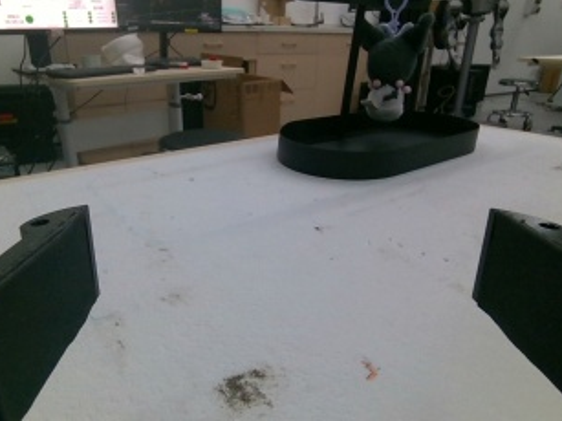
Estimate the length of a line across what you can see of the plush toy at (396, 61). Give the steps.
Physical size ≈ 10.9 cm
Opposite edges: (395, 118), (398, 30)
Apparent size = √((398 − 395)² + (118 − 30)²) = 88 px
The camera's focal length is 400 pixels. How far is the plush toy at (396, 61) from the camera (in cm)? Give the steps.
Depth = focal length × physical size / apparent size = 400 × 10.9 / 88 = 49.5 cm
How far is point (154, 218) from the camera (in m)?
0.32
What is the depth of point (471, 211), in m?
0.33
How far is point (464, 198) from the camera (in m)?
0.36
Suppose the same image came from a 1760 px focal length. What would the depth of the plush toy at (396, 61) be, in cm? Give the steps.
Depth = focal length × physical size / apparent size = 1760 × 10.9 / 88 = 218.0 cm
